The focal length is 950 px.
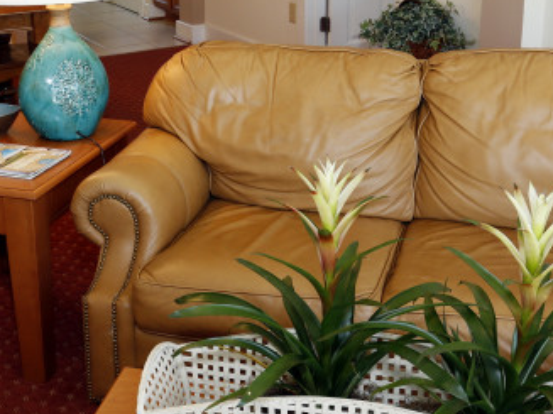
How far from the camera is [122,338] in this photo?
242 cm

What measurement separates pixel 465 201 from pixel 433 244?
0.20 m

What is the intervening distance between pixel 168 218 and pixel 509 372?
1112mm

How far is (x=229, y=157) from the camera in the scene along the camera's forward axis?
2739 mm

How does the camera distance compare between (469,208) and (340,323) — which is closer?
(340,323)

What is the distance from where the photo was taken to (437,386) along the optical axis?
1576mm

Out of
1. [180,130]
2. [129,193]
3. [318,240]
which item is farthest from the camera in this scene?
[180,130]

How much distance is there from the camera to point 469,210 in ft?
8.75

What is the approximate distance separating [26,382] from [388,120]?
1.25 m

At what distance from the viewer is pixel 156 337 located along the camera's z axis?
2391 millimetres

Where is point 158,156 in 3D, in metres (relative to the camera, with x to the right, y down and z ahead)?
(-0.32, -0.14, 2.60)

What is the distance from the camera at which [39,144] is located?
2.73 meters

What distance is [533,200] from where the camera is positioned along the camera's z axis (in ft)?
4.75

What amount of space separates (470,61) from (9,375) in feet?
5.16

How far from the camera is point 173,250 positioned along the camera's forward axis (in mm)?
2439

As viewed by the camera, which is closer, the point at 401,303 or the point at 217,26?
the point at 401,303

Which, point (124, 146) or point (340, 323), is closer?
point (340, 323)

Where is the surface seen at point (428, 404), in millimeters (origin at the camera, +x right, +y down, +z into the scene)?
(254, 335, 1712)

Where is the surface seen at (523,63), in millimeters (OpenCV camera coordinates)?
(667, -396, 2694)

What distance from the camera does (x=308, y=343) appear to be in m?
1.67

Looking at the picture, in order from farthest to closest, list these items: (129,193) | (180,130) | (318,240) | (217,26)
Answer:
(217,26)
(180,130)
(129,193)
(318,240)

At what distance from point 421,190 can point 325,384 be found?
1.16 meters

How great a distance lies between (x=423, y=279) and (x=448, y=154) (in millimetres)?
489
